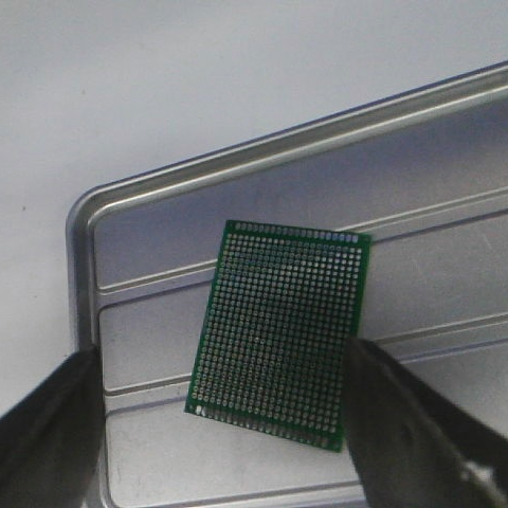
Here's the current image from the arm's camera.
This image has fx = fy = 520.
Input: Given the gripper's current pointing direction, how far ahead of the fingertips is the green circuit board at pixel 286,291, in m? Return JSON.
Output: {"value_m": 0.089}
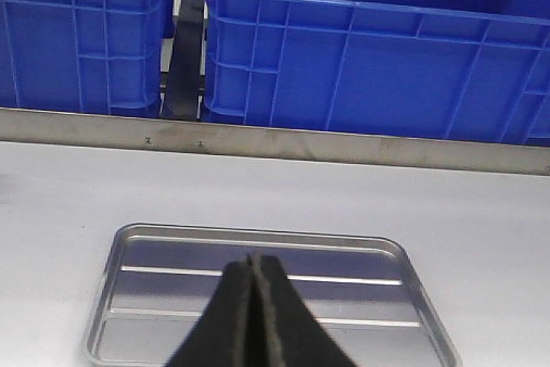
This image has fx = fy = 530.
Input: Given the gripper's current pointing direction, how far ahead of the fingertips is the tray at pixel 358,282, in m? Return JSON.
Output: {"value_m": 0.256}
